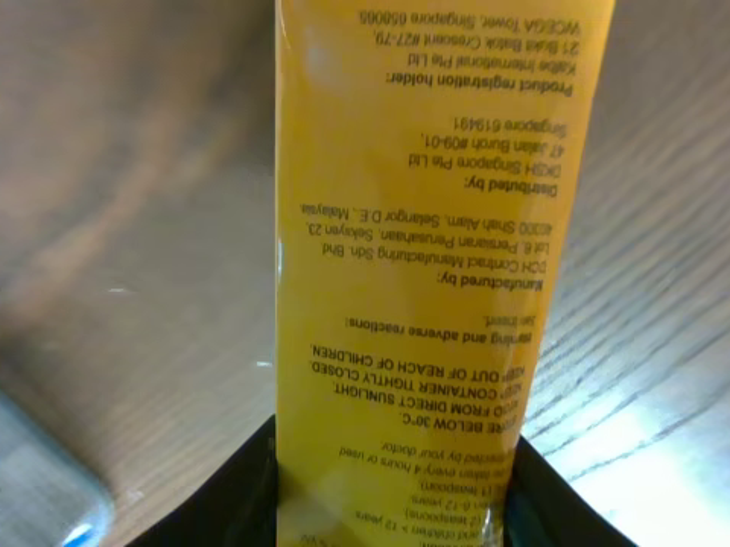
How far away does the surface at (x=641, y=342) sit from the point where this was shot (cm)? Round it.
15
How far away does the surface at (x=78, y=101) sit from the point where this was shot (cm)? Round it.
16
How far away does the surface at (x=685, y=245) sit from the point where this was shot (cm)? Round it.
14
